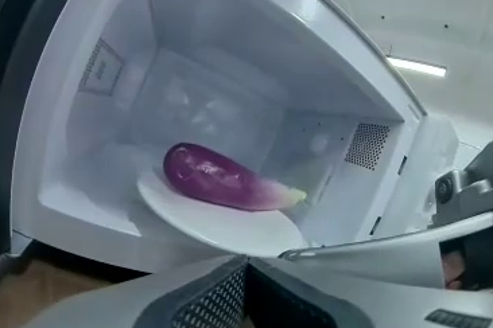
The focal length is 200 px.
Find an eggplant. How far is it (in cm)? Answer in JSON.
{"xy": [202, 174], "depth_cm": 16.2}
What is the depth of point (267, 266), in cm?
9.0
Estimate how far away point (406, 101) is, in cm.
18.6
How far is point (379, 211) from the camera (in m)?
0.207
